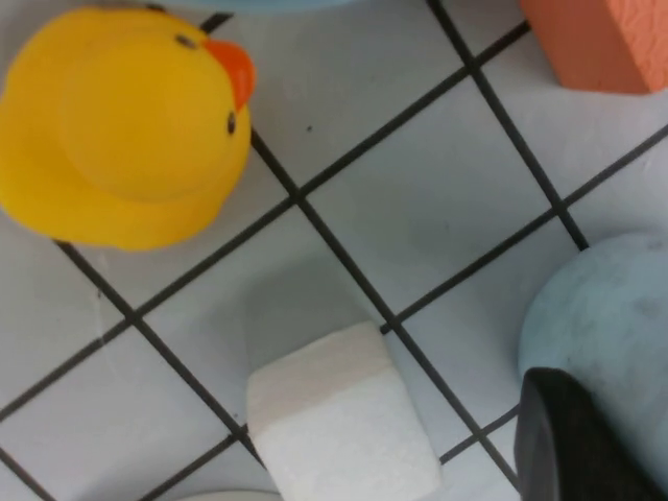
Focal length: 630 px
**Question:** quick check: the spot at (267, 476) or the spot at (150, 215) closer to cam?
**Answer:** The spot at (150, 215).

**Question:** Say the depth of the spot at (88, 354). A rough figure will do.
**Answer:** 156 millimeters.

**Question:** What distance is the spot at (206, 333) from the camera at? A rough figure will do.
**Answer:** 158 millimeters.

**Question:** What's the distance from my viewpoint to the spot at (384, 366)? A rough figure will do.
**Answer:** 135 millimeters.

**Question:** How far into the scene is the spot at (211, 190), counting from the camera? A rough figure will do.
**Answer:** 132 millimeters.

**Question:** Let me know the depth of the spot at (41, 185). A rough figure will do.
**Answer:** 122 millimeters.

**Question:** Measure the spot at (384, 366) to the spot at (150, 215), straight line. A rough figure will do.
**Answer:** 58 millimeters.

